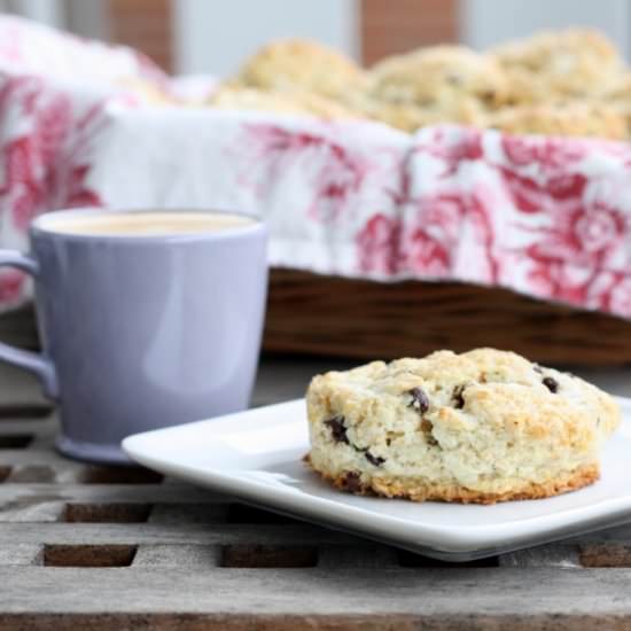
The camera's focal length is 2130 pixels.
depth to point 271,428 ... 59.0 cm
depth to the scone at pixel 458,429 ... 51.8 cm
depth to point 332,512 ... 51.2 cm
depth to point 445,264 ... 70.8 cm
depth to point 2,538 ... 54.5 cm
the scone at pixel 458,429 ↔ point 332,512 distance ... 3.7 cm
